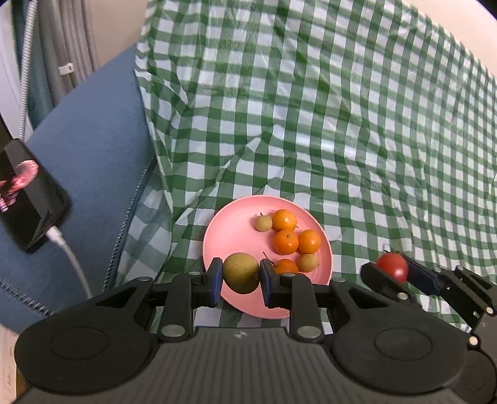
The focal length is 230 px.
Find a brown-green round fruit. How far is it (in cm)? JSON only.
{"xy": [241, 273], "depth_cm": 12.3}
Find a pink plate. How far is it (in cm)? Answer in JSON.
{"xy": [231, 227], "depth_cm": 35.7}
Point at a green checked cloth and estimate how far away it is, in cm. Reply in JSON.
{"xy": [311, 124], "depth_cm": 50.6}
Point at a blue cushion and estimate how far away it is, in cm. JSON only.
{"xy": [87, 162], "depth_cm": 22.6}
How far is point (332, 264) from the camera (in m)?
0.328
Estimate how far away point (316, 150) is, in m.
0.498
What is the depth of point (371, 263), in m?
0.154
